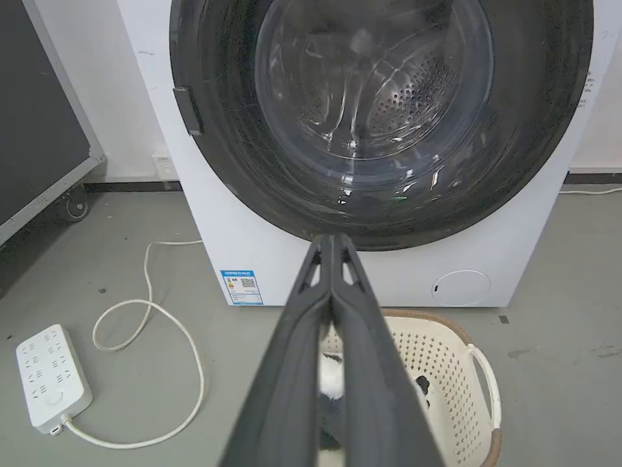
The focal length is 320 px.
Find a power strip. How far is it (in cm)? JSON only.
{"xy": [56, 390], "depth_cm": 56.9}
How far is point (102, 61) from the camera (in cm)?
91.9
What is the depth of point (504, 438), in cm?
49.9
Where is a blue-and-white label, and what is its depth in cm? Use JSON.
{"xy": [240, 279], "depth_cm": 64.6}
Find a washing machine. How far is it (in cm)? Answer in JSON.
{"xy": [372, 119], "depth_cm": 47.9}
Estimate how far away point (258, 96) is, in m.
0.439
